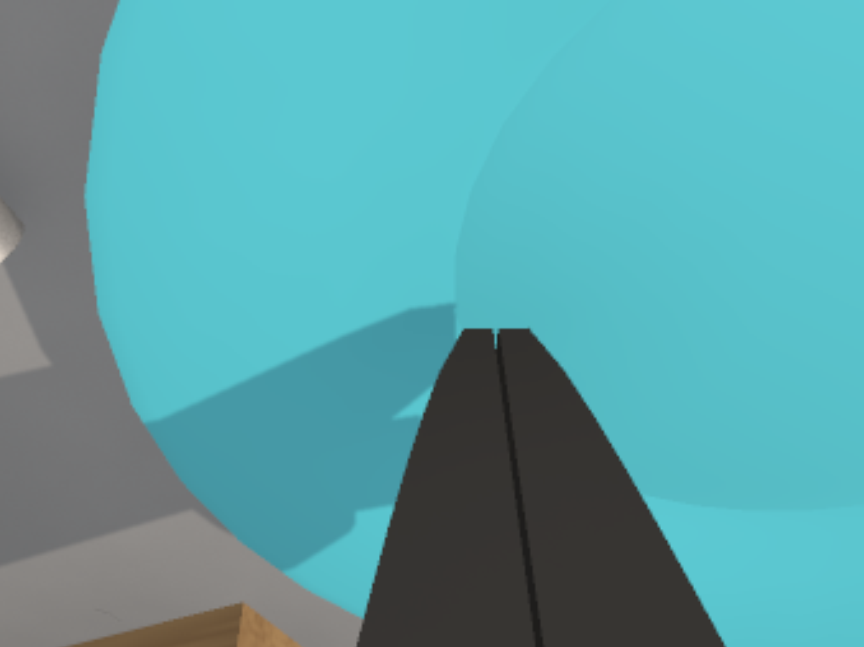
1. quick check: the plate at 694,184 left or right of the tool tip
right
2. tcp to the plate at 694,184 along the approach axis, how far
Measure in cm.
0.9 cm
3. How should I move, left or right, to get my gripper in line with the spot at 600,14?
right
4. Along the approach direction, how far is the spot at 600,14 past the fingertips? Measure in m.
0.009 m
